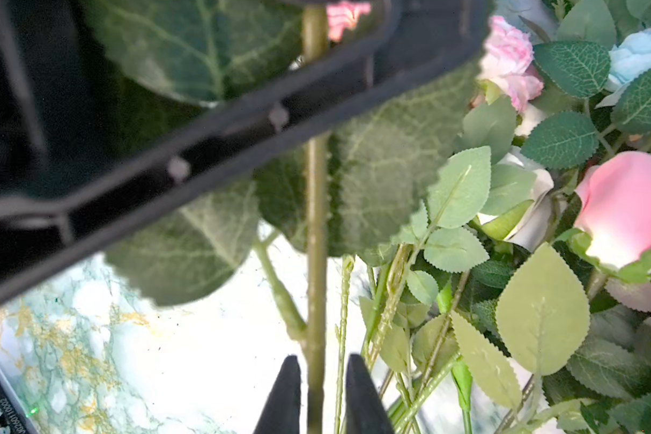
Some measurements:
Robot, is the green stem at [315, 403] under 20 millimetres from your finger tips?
yep
